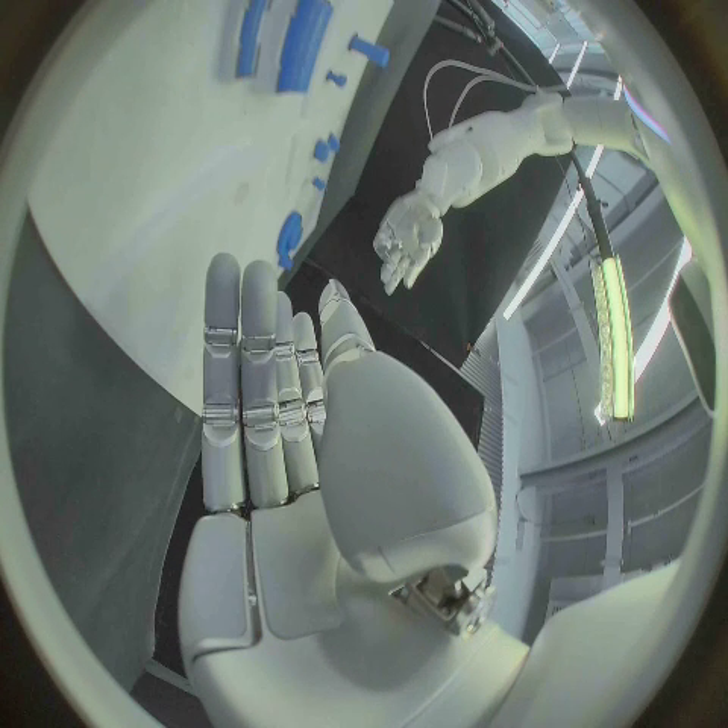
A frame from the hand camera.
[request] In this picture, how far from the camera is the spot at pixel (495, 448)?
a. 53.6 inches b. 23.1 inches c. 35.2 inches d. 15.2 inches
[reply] a. 53.6 inches
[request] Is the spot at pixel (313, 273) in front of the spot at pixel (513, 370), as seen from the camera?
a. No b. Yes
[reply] b. Yes
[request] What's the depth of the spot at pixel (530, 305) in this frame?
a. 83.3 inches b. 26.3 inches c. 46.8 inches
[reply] a. 83.3 inches
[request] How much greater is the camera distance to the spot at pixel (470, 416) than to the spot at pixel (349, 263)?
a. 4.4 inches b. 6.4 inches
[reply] b. 6.4 inches
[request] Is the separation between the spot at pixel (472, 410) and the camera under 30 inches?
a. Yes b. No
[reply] b. No
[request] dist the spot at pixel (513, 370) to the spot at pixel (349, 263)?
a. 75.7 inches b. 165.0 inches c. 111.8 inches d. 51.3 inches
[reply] a. 75.7 inches
